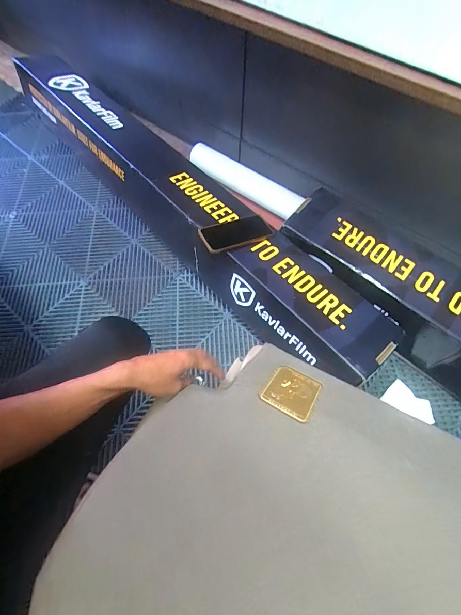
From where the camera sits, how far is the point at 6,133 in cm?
113.0

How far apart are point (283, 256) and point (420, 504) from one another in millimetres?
497

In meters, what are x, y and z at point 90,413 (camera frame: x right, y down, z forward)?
(-0.193, 0.146, 0.392)

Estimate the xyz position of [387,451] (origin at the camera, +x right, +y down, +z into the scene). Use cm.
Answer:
(21.3, 19.6, 39.4)

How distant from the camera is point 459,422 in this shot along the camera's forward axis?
0.684m

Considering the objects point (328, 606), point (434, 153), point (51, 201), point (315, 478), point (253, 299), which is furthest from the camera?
point (51, 201)

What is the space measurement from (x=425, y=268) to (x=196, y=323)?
570mm

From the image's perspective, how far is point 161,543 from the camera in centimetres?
26.7

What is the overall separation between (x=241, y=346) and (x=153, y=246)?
1.407ft

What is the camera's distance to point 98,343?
82.4cm

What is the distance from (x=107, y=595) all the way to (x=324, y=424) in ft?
1.003

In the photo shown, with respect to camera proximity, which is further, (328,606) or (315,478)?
(315,478)

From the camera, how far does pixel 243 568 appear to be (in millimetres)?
259

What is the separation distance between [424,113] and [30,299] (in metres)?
1.168

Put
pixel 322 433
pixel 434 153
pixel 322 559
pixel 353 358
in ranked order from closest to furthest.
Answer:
pixel 322 559 → pixel 322 433 → pixel 353 358 → pixel 434 153

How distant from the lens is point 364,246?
67.0 cm

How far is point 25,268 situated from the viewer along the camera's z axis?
2.974 ft

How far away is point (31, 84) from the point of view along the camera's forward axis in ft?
3.405

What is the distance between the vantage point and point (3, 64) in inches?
52.12

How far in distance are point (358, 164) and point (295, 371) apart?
711 millimetres

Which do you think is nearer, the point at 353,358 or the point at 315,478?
the point at 315,478

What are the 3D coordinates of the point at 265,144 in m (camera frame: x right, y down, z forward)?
(0.111, -0.516, 0.918)

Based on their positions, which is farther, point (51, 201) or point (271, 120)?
point (51, 201)
